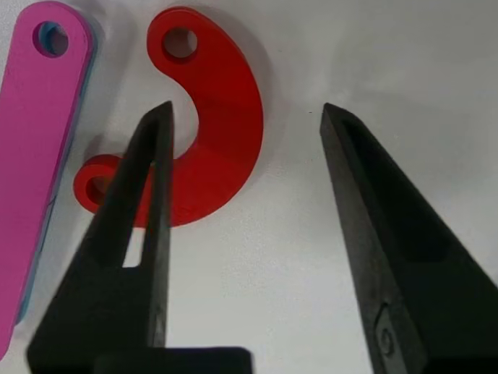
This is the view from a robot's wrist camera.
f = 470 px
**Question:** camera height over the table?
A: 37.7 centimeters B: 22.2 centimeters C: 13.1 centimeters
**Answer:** C

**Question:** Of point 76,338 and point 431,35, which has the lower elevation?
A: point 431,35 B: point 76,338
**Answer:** A

